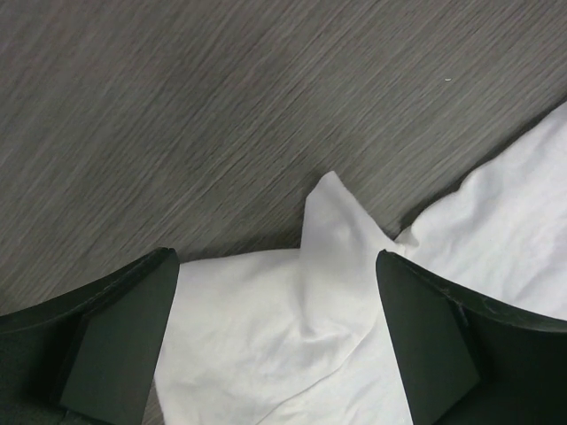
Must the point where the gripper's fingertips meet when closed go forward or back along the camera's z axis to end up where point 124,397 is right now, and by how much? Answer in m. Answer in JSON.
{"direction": "back", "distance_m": 0.050}

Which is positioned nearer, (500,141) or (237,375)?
(500,141)

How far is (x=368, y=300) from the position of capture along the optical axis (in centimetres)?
20.0

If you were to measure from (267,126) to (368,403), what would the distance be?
0.201 metres

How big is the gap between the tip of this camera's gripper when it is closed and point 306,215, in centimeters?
5.6

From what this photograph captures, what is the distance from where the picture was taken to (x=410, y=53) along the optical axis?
0.188 meters

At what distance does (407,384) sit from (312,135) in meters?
0.136

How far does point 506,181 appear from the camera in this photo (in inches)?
7.78

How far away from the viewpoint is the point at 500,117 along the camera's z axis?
194mm

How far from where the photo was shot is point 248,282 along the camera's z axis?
0.702 feet

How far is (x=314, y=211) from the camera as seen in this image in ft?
0.650

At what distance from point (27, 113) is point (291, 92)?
0.515 ft

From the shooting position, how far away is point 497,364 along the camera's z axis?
6.7 cm

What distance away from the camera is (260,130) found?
20.2 centimetres

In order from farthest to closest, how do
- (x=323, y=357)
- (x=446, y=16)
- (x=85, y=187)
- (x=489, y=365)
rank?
(x=323, y=357) → (x=85, y=187) → (x=446, y=16) → (x=489, y=365)

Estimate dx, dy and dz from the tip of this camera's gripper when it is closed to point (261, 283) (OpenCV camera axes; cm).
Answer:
(-1.0, 2.4, 6.2)

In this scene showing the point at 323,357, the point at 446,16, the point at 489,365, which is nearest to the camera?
the point at 489,365

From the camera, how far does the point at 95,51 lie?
19.4 cm

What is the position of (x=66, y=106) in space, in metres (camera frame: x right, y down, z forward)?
(-0.128, -0.063, 0.202)

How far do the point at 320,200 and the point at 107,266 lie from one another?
14.6 cm

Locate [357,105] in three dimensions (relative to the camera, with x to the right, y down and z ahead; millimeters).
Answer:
(41, -61, 196)

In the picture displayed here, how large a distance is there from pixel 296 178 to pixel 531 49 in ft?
0.474

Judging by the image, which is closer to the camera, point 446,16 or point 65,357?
point 65,357

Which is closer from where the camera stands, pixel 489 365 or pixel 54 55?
pixel 489 365

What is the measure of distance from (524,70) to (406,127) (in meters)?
0.069

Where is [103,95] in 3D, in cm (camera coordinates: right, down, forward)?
(-10.5, -6.9, 20.0)

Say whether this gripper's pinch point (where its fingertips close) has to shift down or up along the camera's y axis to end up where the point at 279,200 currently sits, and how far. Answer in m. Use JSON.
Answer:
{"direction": "up", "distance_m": 0.027}
